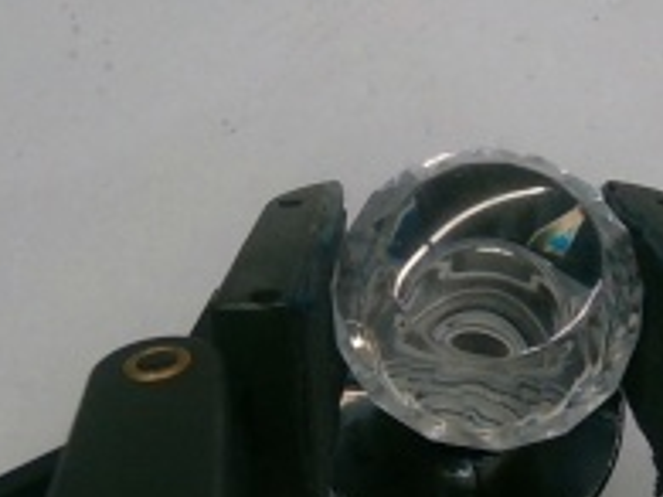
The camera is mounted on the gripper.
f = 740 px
[INFO] the surface at <324, 28> depth (from camera): 0.190 metres.
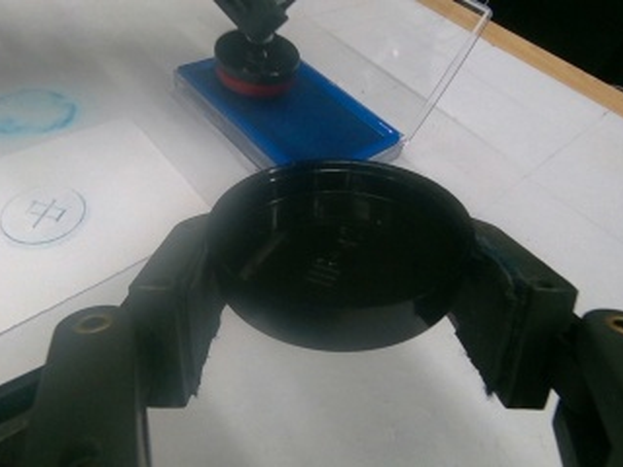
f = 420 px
[INFO] the surface at <267, 76> depth (from camera): 0.253 metres.
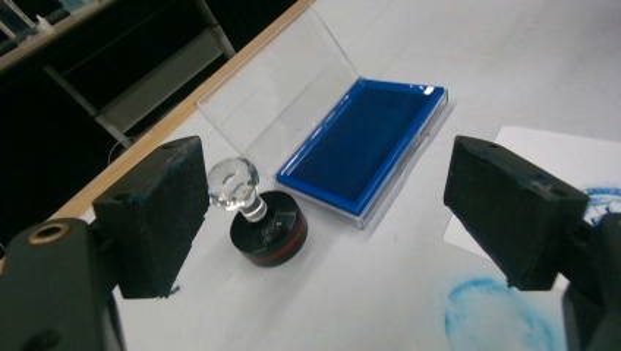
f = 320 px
[INFO] the surface at <426, 335> depth (from camera): 0.163 metres.
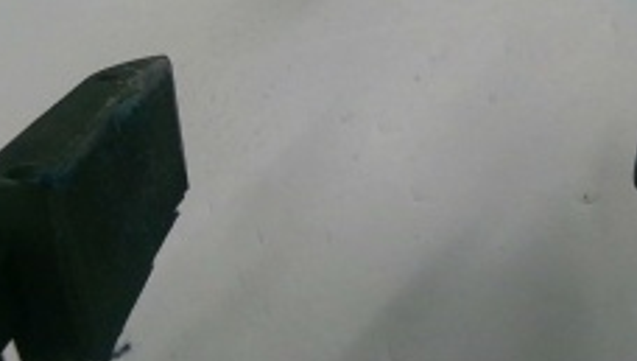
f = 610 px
[INFO] the surface at <350, 121> depth (from camera): 0.154 metres.
